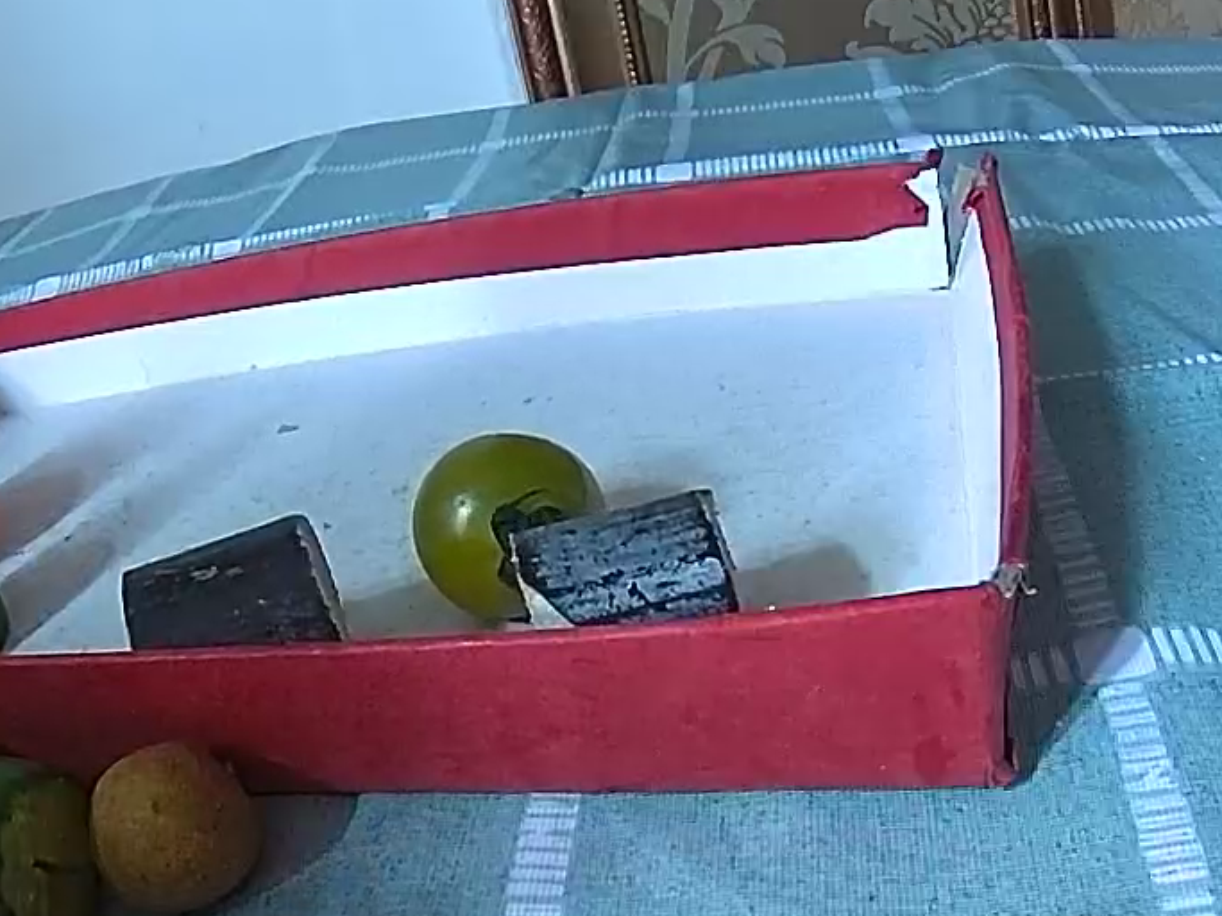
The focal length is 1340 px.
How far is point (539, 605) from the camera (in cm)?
19.4
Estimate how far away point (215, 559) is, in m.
0.220
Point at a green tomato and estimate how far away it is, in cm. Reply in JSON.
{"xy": [498, 483], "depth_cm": 23.2}
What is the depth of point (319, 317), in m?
0.368
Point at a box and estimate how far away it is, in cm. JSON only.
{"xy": [806, 346], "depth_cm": 31.3}
